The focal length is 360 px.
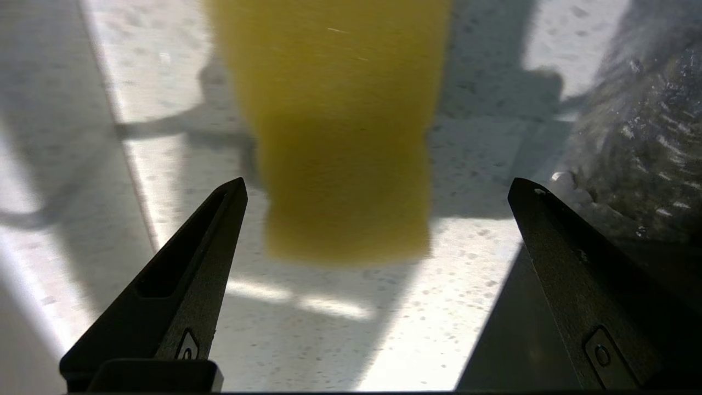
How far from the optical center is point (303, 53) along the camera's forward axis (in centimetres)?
10.7

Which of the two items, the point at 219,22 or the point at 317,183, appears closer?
the point at 219,22

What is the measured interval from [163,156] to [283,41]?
63 millimetres

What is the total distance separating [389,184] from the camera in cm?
13.2

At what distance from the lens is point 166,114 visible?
12.2 centimetres

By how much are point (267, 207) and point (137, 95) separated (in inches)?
2.30

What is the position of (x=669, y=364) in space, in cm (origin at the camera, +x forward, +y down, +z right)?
(5.9, 2.7, 5.3)

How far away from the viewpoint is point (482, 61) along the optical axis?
107 millimetres

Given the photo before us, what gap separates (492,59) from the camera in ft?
0.348

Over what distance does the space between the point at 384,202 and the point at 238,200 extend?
0.054m

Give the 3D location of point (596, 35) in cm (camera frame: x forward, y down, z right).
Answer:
(10.1, -4.8, 7.1)

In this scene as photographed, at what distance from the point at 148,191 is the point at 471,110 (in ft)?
0.405

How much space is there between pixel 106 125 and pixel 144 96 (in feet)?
0.056

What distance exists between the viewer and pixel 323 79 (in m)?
0.111

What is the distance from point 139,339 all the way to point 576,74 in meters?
0.132

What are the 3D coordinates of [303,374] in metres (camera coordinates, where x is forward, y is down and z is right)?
(0.208, 0.101, -0.029)

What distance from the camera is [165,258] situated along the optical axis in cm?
8.3

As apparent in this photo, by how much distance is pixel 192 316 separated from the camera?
3.06 inches

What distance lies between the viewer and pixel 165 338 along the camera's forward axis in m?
0.066
